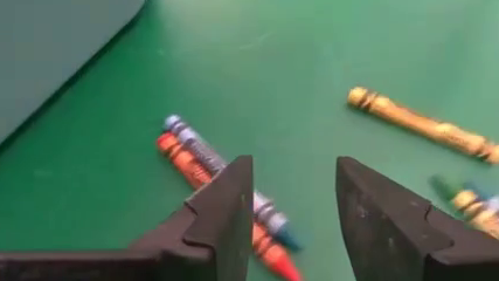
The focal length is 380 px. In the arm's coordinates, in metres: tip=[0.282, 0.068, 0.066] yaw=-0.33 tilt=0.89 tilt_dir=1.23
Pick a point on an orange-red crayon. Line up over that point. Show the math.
Orange-red crayon: at (272, 254)
Going straight down, the gripper lands at: (284, 227)
Gap right in the image: about -0.005 m
Gap up in the image: about -0.011 m
Image right, in the arm's axes = (cos(yaw), sin(yaw)) = (cos(-0.33), sin(-0.33)) = (0.946, -0.324)
Image up, in the arm's axes = (-sin(yaw), cos(yaw)) = (0.324, 0.946)
Move = gap right * image right + gap up * image up = -0.005 * (0.946, -0.324) + (-0.011) * (0.324, 0.946) = (-0.008, -0.009) m
New position = tip + move = (0.282, 0.068) + (-0.008, -0.009) = (0.274, 0.059) m
Distance to move = sqrt((-0.008)^2 + (-0.009)^2) = 0.012 m
Already lined up (within 0.02 m)? 0.012 < 0.02, so yes
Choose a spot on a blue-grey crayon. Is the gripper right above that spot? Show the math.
Blue-grey crayon: at (267, 214)
Going straight down, the gripper lands at: (284, 227)
Gap right in the image: about -0.007 m
Gap up in the image: about 0.005 m
Image right, in the arm's axes = (cos(yaw), sin(yaw)) = (cos(-0.33), sin(-0.33)) = (0.946, -0.324)
Image up, in the arm's axes = (-sin(yaw), cos(yaw)) = (0.324, 0.946)
Move = gap right * image right + gap up * image up = -0.007 * (0.946, -0.324) + 0.005 * (0.324, 0.946) = (-0.005, 0.007) m
New position = tip + move = (0.282, 0.068) + (-0.005, 0.007) = (0.277, 0.075) m
Distance to move = sqrt((-0.005)^2 + 0.007^2) = 0.009 m
Lined up (within 0.02 m)? 0.009 < 0.02, so yes
